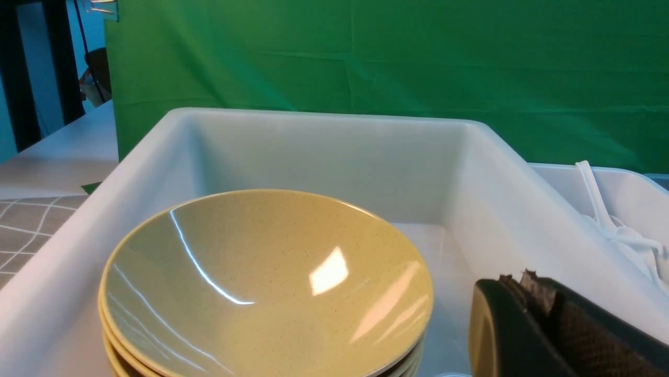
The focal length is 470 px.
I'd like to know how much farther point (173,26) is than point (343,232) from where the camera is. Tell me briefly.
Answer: Just about 0.167 m.
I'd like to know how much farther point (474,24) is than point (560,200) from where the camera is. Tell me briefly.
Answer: Just about 0.158 m.
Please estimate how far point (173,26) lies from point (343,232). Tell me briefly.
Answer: About 0.372 m.
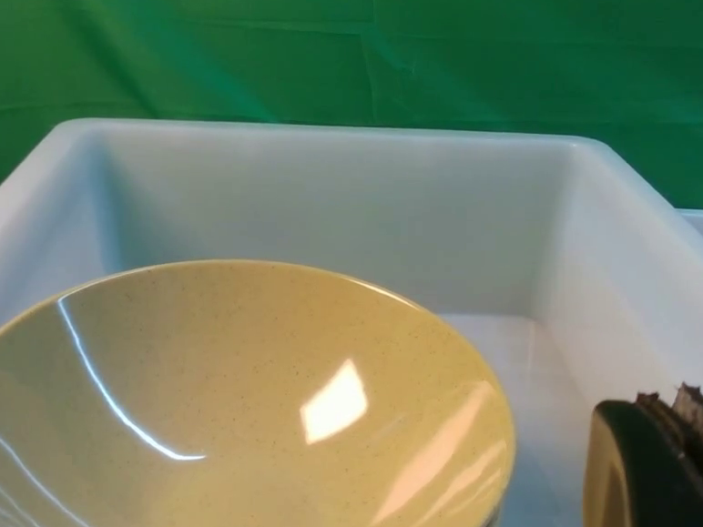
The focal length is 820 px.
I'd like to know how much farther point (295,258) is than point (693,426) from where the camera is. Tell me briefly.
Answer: Just about 0.549 m.
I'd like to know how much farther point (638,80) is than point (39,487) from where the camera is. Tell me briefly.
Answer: Just about 0.292 m.
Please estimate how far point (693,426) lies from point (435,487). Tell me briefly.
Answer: About 0.260 m.
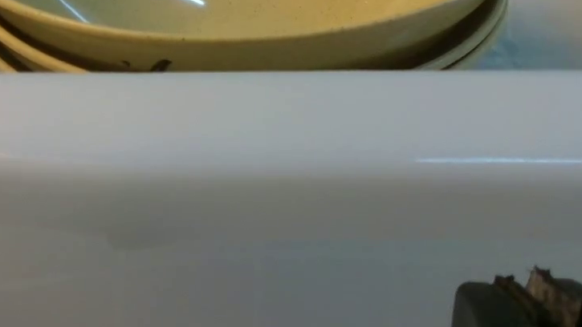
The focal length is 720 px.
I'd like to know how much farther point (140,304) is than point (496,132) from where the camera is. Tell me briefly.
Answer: Just about 0.055 m.
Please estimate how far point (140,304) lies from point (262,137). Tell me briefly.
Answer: About 0.079 m.
